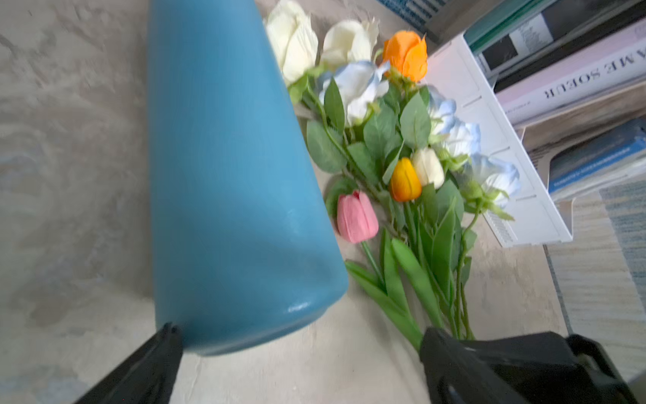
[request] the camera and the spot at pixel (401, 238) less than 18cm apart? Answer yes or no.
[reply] No
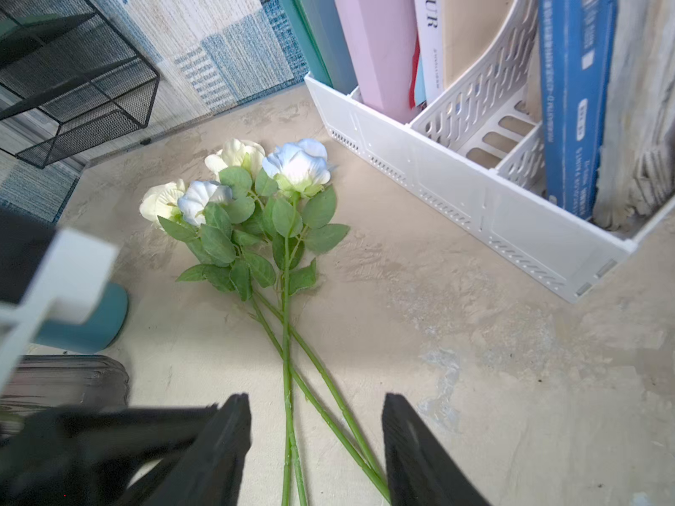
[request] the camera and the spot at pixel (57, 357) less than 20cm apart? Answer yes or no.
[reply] No
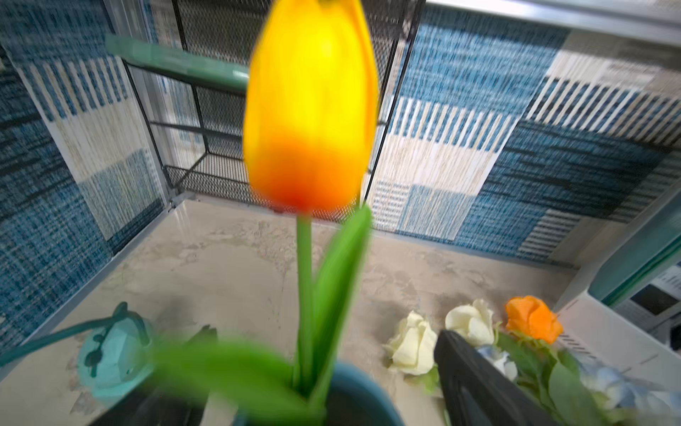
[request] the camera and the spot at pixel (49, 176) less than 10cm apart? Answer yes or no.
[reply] No
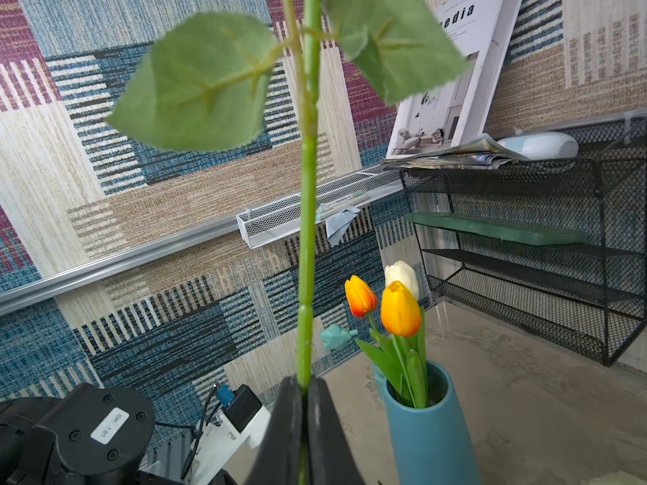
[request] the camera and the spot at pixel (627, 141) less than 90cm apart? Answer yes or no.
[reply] Yes
